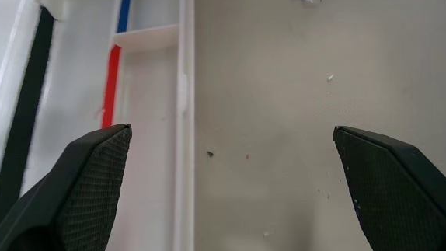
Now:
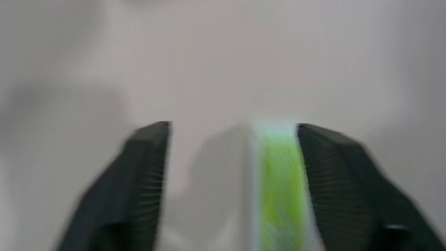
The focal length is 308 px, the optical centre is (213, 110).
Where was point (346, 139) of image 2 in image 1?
on the gripper
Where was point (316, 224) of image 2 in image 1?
on the gripper
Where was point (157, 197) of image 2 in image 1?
on the gripper
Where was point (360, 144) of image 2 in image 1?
on the gripper
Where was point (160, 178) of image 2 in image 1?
on the gripper
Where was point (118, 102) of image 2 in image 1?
out of view
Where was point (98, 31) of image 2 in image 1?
out of view
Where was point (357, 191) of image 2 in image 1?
on the gripper
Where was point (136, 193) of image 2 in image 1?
on the gripper
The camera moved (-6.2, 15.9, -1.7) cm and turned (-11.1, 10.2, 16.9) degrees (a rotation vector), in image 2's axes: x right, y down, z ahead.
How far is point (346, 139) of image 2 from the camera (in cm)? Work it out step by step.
Same point in image 1: it moves with the camera, so can't triangulate
Depth ≈ 8.1 cm
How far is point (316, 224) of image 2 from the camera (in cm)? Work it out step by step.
Same point in image 1: it moves with the camera, so can't triangulate
Depth ≈ 8.6 cm
